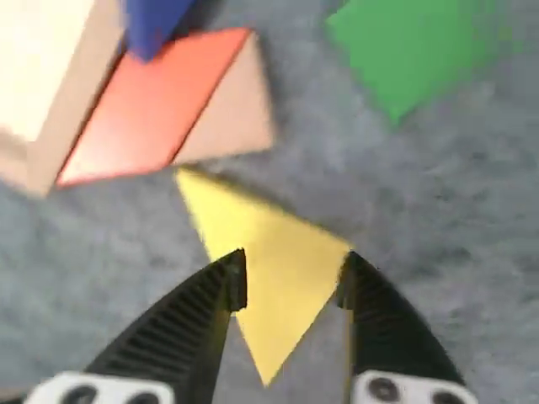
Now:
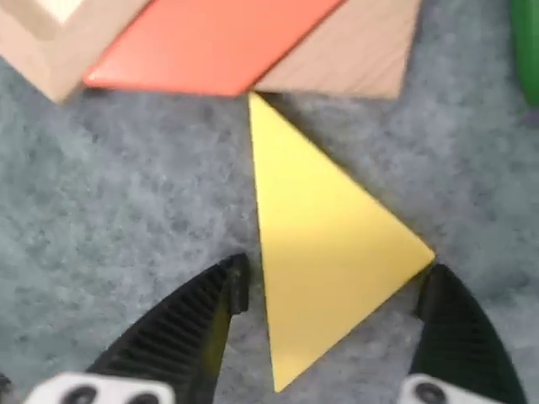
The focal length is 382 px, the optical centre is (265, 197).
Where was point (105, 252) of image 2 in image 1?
[107, 293]
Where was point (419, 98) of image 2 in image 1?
[306, 136]
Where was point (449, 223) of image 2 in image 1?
[362, 221]
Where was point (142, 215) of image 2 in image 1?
[127, 261]
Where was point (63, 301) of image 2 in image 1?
[87, 335]
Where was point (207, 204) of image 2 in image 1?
[172, 244]
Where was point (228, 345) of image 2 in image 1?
[220, 347]
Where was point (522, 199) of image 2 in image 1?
[415, 192]
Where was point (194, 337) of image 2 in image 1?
on the gripper
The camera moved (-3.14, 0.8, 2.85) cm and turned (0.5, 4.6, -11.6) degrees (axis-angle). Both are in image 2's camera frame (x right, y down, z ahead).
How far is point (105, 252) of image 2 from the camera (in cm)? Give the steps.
Same point in image 1: (107, 293)
Lens distortion: small
With the camera's turn undone = (107, 293) rotated by (-0.5, -4.6, 11.6) degrees = (52, 262)
Parallax in x = 52 - 105 = -53 px
Pixels from centre = 52 - 265 = -213 px
Depth = (focal length × move right - pixels from centre × move ahead) / parallax = (382 × (-3.14) - (-213) × 2.85) / (-53) = (-1199.48 - (-607.05)) / (-53) = -592.43 / (-53) = 11.2 cm
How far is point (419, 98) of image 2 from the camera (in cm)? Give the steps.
Same point in image 1: (306, 136)
Lens distortion: small
With the camera's turn undone = (306, 136) rotated by (-0.5, -4.6, 11.6) degrees = (286, 146)
Parallax in x = 286 - 419 = -133 px
Pixels from centre = 286 - 265 = 21 px
Depth = (focal length × move right - pixels from centre × move ahead) / parallax = (382 × (-3.14) - 21 × 2.85) / (-133) = (-1199.48 - 59.85) / (-133) = -1259.33 / (-133) = 9.5 cm
